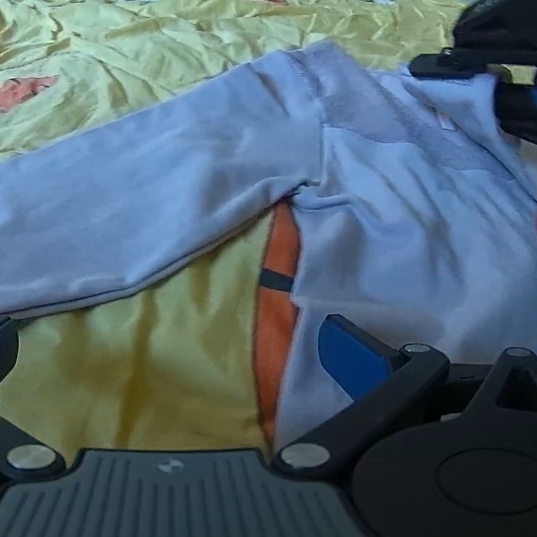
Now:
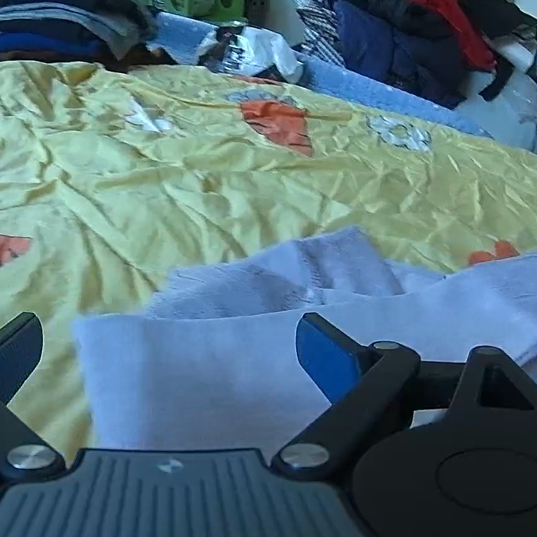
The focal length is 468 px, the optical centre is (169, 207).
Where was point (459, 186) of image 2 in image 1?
[425, 27]
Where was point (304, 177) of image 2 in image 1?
[282, 19]
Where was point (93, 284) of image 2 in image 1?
[119, 93]
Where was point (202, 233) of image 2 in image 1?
[202, 54]
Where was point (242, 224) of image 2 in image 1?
[235, 47]
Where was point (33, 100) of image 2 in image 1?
out of view
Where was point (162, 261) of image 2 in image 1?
[173, 74]
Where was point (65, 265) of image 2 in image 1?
[91, 85]
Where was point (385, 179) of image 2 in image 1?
[355, 18]
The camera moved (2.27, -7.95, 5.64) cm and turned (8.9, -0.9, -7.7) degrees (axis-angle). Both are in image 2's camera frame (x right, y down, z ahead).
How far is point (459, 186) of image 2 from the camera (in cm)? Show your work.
Match in image 1: (425, 27)
Lens distortion: too large to triangulate
Estimated depth ≈ 45.6 cm
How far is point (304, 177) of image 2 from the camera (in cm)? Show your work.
Match in image 1: (282, 19)
Lens distortion: too large to triangulate
Estimated depth ≈ 42.1 cm
